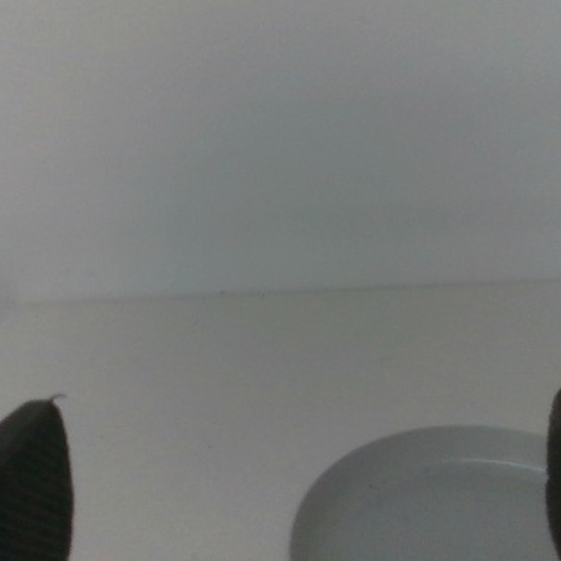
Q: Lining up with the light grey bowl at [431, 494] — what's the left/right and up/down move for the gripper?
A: 2.9 in right, then 7.7 in down.
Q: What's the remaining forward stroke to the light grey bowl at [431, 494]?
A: ~9.5 in.
